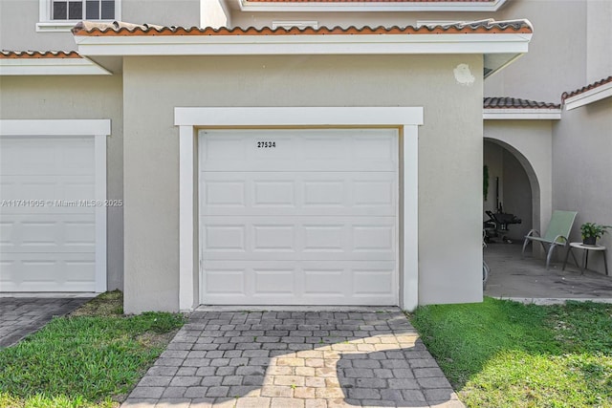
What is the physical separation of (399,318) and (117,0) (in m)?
8.26

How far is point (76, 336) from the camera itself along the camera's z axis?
5.22 meters

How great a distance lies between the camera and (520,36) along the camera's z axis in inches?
226

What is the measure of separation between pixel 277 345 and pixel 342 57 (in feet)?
13.4

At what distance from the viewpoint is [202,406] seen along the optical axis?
3.68 metres

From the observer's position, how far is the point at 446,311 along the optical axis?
6.00 m

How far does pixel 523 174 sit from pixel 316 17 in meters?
8.93

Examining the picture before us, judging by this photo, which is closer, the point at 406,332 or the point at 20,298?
the point at 406,332

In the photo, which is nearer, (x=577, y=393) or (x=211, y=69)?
(x=577, y=393)

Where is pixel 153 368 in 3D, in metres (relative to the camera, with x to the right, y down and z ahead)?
(-1.61, 1.73, 4.41)

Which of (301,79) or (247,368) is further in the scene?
(301,79)

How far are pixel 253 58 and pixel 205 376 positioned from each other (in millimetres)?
4327

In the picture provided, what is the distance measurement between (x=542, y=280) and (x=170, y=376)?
7220 millimetres

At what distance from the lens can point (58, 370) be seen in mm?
4254

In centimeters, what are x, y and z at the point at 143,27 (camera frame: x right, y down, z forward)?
(-224, -245, 579)

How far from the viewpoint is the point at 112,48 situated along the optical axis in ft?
19.1

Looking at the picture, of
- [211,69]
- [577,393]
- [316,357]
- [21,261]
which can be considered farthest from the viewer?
[21,261]

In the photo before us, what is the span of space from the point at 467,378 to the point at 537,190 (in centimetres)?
830

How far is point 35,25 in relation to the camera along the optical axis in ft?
28.8

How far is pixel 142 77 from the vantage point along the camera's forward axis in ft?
20.1

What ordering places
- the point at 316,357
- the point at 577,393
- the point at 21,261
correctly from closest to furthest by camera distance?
1. the point at 577,393
2. the point at 316,357
3. the point at 21,261

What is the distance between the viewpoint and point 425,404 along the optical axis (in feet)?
12.2

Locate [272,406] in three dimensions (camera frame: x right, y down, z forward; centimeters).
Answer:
(-30, 178, 369)
